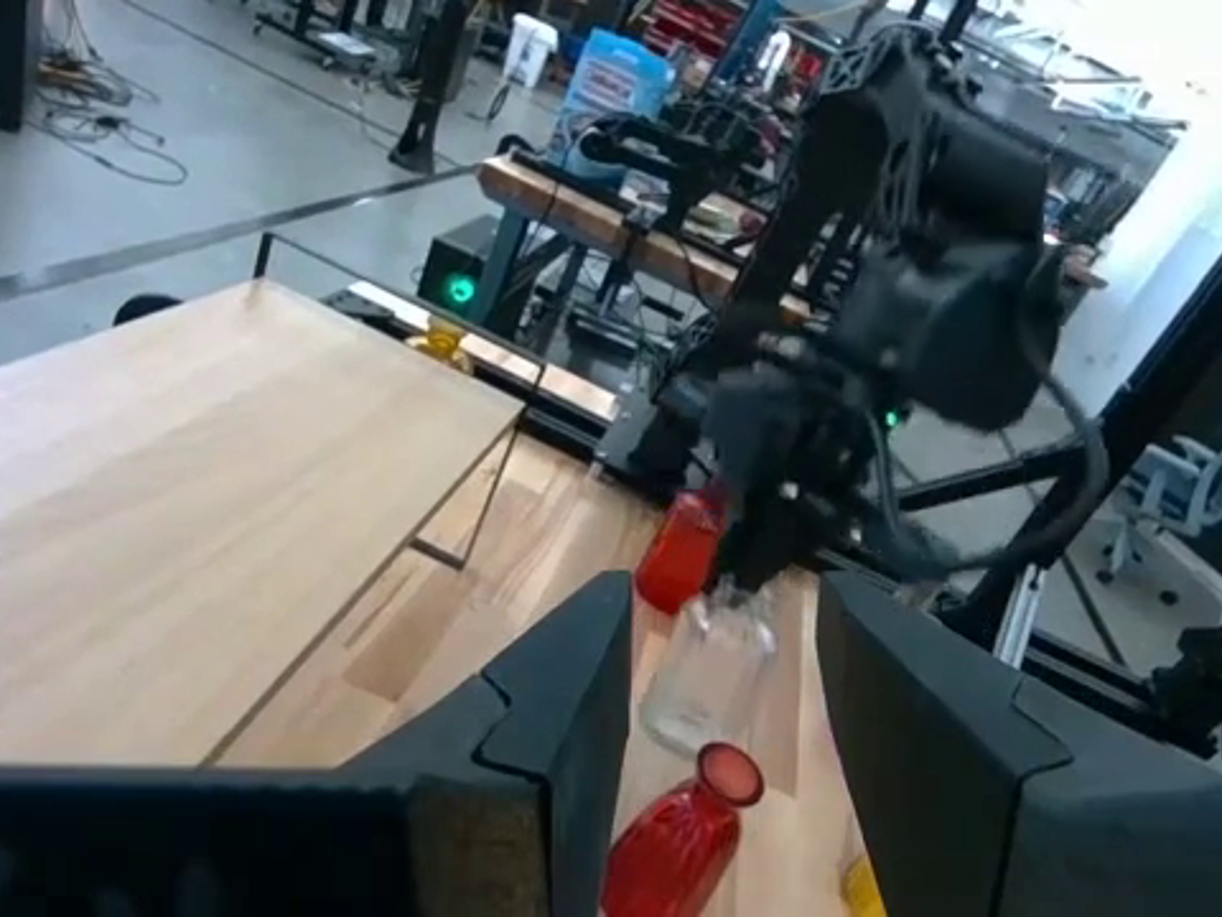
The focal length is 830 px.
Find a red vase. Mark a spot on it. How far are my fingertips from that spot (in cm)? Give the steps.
Where the fingertips would meet: at (738, 610), depth ≈ 11.0 cm
Red vase: at (675, 844), depth ≈ 40.6 cm
Ahead = object depth - fingertip depth = 40.6 - 11.0 = 29.6 cm
Right of the fingertips ≈ -0.3 cm
Down from the fingertips ≈ 16.8 cm
Total distance = sqrt(ahead^2 + right^2 + down^2) = sqrt(29.6^2 + (-0.3)^2 + 16.8^2) = 34.0 cm
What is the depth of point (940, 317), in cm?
33.6
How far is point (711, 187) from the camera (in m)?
1.820
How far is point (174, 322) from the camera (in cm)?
45.8
